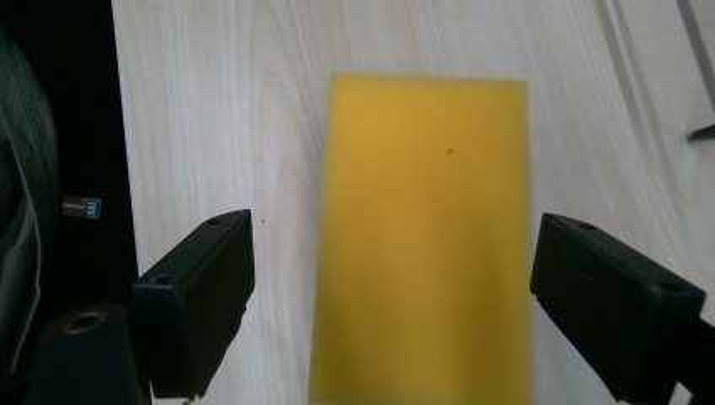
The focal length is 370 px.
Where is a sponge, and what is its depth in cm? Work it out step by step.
Location: (425, 237)
Edges: (321, 239), (528, 239)
Apparent span = 528 − 321 = 207 px
True span ≈ 6.8 cm
Distance = focal length × true span ÷ apparent span = 370 × 6.8 ÷ 207 = 12.2 cm
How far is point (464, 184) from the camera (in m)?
0.12
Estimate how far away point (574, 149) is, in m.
0.16
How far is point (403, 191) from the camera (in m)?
0.12
